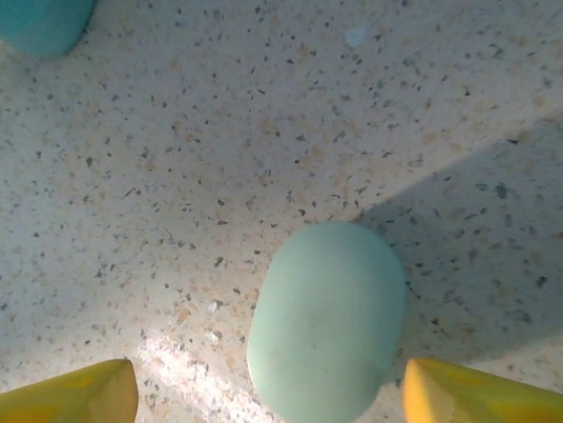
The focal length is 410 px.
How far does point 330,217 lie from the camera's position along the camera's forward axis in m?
0.14

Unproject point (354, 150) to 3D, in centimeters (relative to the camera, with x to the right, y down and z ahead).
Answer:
(2.5, -2.1, 14.4)

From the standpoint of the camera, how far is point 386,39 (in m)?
0.15

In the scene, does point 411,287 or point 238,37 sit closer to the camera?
point 411,287

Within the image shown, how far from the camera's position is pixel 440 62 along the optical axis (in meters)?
0.14

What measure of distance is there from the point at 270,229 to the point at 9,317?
0.12 m

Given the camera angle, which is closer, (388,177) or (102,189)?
(388,177)

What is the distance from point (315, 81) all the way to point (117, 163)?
0.09 m

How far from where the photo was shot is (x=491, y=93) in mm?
136

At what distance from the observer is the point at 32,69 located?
186 mm

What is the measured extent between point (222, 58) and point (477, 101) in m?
0.09

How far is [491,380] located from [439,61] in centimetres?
10.4

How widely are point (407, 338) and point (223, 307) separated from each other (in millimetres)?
64

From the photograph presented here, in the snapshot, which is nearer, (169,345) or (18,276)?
(169,345)

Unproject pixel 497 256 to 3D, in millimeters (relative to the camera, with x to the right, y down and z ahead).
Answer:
(67, 14, 129)

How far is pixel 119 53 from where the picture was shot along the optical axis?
0.17m

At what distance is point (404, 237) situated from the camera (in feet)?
0.45

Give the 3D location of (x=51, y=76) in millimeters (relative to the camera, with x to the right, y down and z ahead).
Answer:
(-103, -61, 182)

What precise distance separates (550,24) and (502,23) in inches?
0.54

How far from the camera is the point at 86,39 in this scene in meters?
0.18

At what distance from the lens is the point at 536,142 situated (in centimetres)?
13.1
